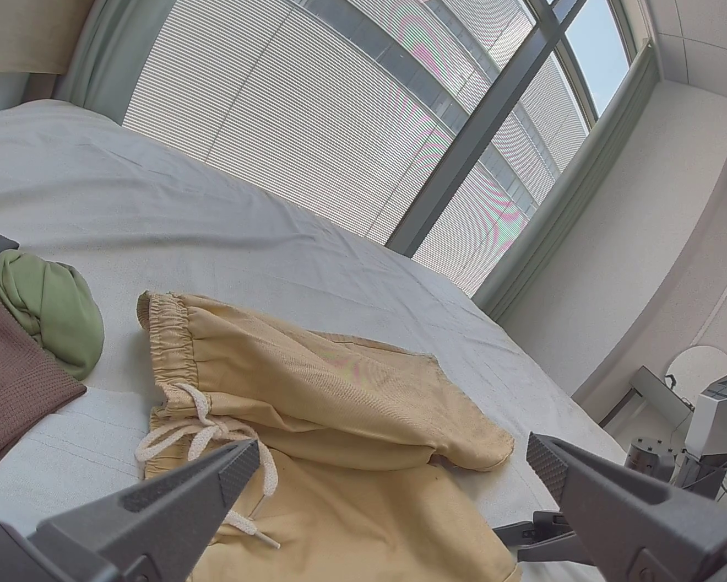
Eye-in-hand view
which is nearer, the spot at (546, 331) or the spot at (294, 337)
the spot at (294, 337)
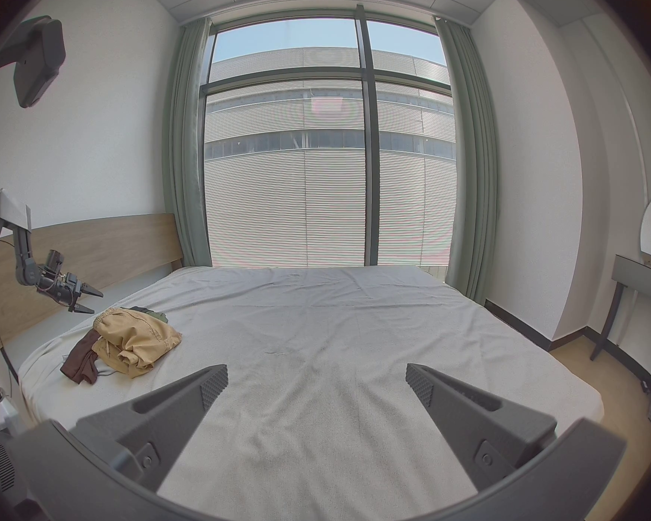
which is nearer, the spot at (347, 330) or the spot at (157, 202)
the spot at (347, 330)
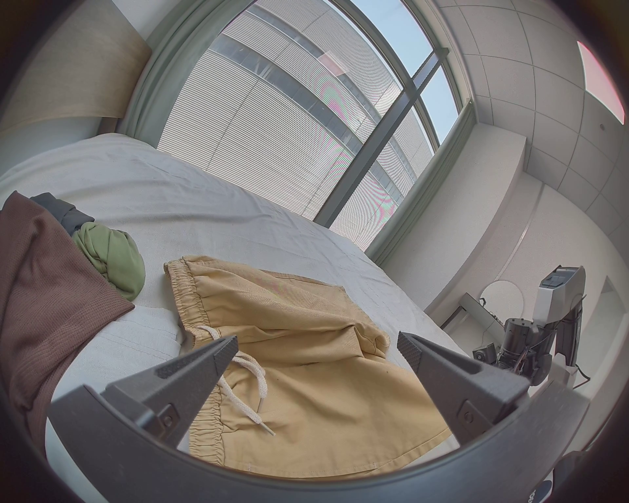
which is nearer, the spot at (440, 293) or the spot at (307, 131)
the spot at (307, 131)
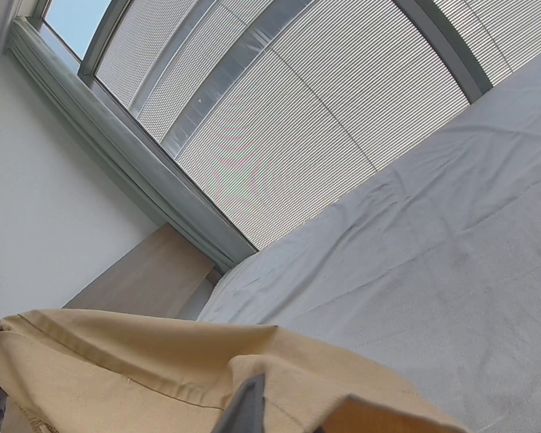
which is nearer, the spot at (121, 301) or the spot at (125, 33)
the spot at (121, 301)
